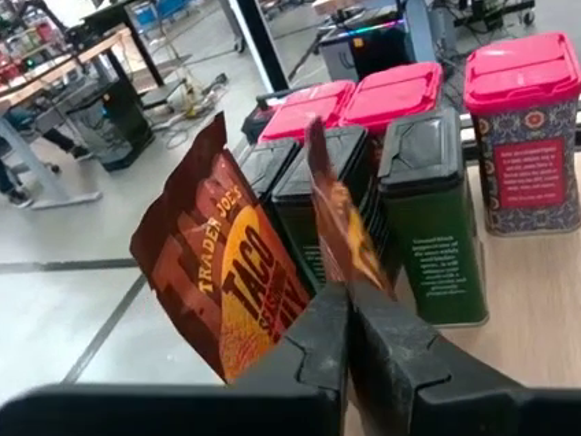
<question>need distance the upright taco packet at x=225, y=277 to the surface at x=100, y=36
Tell me briefly.</question>
<answer>It's about 151.6 inches.</answer>
<question>Compute the depth of the upright taco packet at x=225, y=277 in camera coordinates. Tell me briefly.</question>
<answer>The camera is 5.7 inches from the upright taco packet at x=225, y=277.</answer>
<question>Which is the more faraway one, the surface at x=121, y=118 or the surface at x=500, y=66? Tell me briefly.</question>
<answer>The surface at x=121, y=118, I'd say.</answer>
<question>What's the distance to the surface at x=321, y=337 from the camera position? Tell me briefly.</question>
<answer>It's roughly 2.9 inches from the lens.</answer>
<question>Report the depth value at the surface at x=150, y=187. Tell me briefly.</question>
<answer>The camera is 118.5 inches from the surface at x=150, y=187.</answer>
<question>What's the depth of the surface at x=319, y=313 in this frame? Tell me briefly.</question>
<answer>It's 3.3 inches away.</answer>
